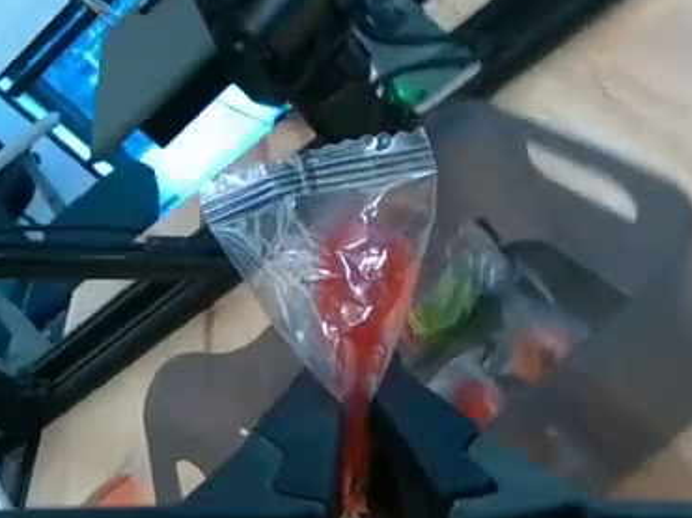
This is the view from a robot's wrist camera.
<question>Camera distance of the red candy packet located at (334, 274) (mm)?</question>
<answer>99 mm</answer>
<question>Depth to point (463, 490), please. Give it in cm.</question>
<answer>6.1 cm</answer>
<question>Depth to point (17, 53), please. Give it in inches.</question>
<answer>105.7 in</answer>
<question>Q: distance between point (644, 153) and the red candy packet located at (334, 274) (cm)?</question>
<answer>25.0 cm</answer>
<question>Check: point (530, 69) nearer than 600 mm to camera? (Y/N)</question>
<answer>Y</answer>
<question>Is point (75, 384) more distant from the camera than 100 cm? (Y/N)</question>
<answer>N</answer>
